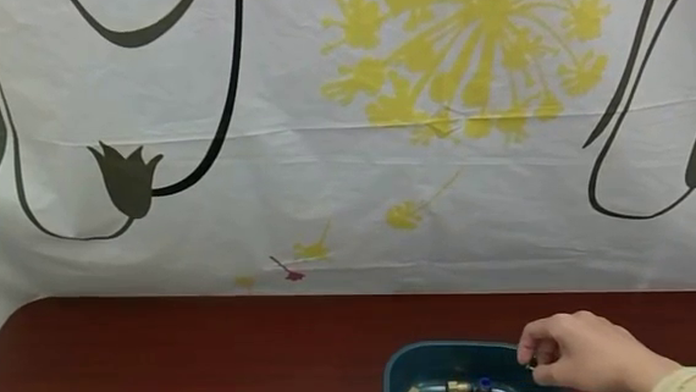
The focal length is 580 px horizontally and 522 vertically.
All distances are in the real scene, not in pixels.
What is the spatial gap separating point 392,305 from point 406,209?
7.79 inches

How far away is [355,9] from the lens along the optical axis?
486 mm

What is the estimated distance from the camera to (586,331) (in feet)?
1.488

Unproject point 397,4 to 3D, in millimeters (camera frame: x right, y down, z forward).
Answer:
(40, -172, 485)

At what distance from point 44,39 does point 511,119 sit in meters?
0.417

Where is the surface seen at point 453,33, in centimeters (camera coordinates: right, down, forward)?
(8.8, -15.1, 50.1)

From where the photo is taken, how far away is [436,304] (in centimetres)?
75.2

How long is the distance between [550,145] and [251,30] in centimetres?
30.5

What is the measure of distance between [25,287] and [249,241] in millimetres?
316

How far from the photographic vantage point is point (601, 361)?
43.1cm

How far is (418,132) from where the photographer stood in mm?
561

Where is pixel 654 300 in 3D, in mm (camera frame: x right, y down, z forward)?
(396, 151, 753)

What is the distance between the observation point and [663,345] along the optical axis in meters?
0.686

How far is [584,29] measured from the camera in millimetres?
505

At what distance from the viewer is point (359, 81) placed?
0.525m

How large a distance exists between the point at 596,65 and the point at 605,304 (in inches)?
15.52

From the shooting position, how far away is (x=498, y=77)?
0.528 meters
